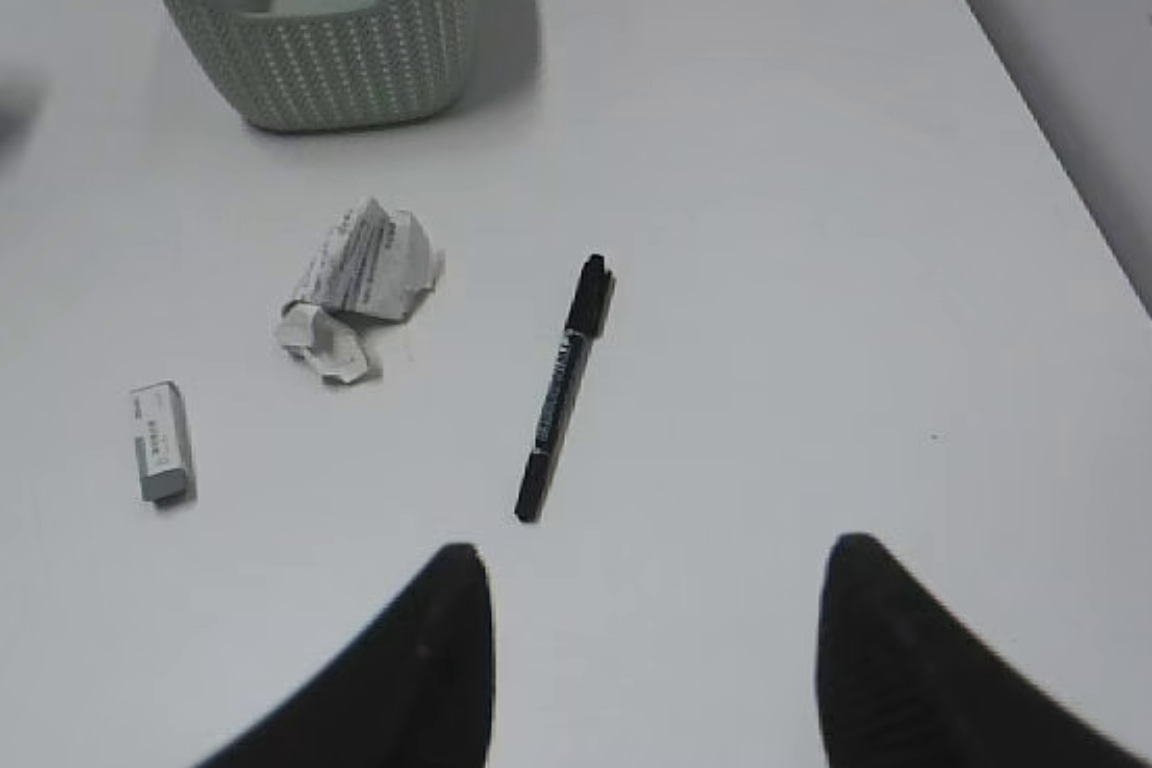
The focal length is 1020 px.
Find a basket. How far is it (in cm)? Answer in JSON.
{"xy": [317, 40], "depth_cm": 47.0}
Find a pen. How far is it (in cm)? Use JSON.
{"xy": [586, 319], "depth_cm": 43.3}
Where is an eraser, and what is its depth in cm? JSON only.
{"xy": [159, 408], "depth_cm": 40.4}
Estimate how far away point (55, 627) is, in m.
0.359
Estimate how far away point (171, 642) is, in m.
0.355
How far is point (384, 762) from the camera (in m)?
0.077
